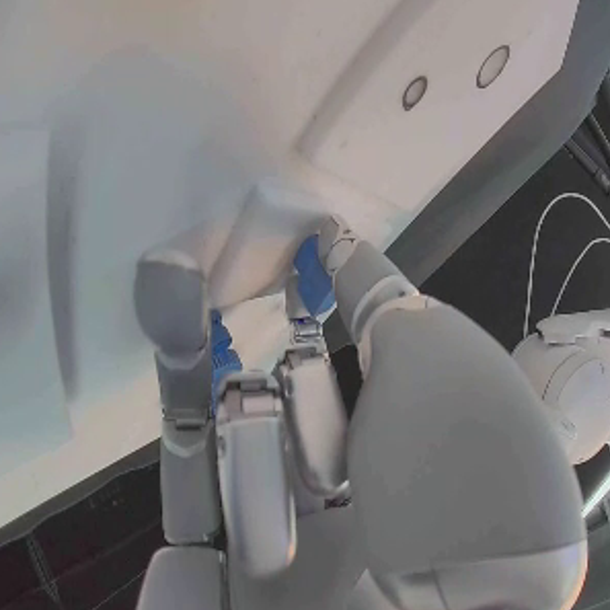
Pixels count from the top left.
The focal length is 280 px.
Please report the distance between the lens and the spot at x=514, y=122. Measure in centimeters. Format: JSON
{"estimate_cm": 17.2}
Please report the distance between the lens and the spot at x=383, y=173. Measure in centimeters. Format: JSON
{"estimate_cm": 12.8}
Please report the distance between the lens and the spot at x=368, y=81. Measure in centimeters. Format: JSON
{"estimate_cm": 7.9}
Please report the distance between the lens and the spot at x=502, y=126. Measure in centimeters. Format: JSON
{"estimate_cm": 16.4}
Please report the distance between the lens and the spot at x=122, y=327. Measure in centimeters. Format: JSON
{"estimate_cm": 10.3}
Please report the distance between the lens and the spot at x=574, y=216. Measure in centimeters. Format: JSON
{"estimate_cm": 41.0}
